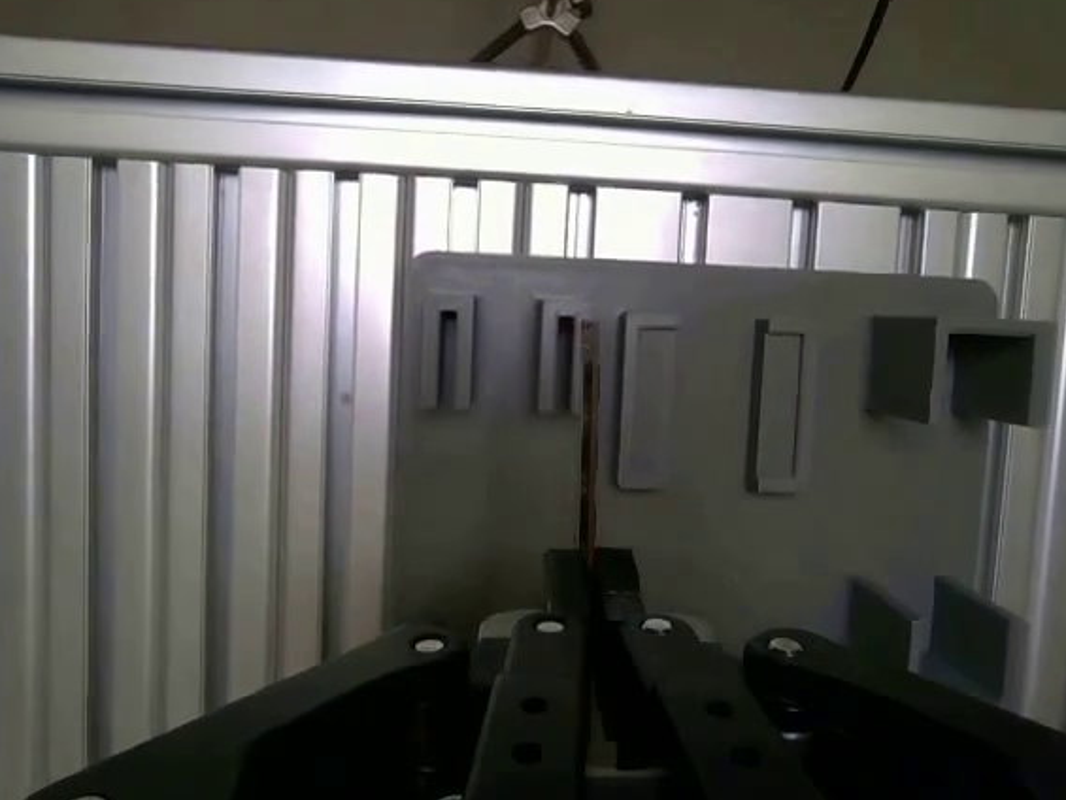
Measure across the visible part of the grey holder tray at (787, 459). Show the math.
Physical span ≈ 20.7 cm
Edges: (397, 439), (983, 468)
Span in the image = √((983 - 397)² + (468 - 439)²) = 587 px
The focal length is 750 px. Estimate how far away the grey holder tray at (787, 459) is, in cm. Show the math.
Depth = focal length × physical span / span in the image = 750 × 20.7 / 587 = 26.4 cm
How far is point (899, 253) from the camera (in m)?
0.265
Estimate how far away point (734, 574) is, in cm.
25.9
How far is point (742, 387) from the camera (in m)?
0.253
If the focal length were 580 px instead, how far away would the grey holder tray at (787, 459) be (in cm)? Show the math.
Depth = focal length × physical span / span in the image = 580 × 20.7 / 587 = 20.5 cm
